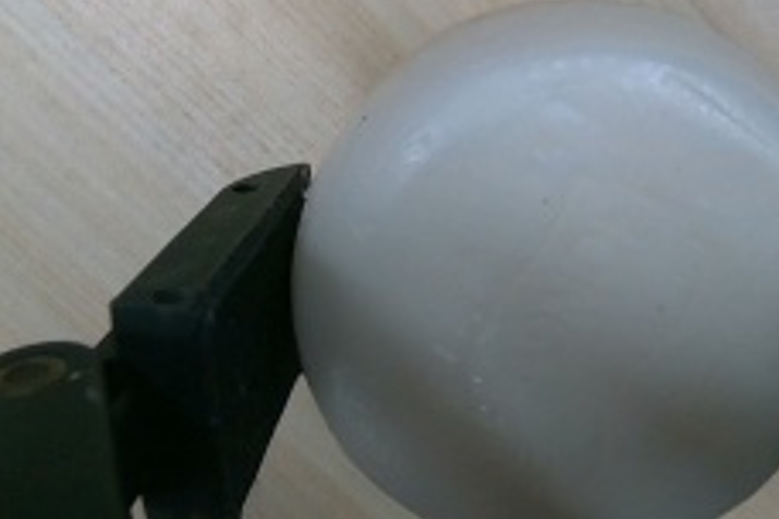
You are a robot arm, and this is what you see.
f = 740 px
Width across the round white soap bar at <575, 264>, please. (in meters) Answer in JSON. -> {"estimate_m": 0.064}
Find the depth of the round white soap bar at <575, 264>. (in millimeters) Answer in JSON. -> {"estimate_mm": 76}
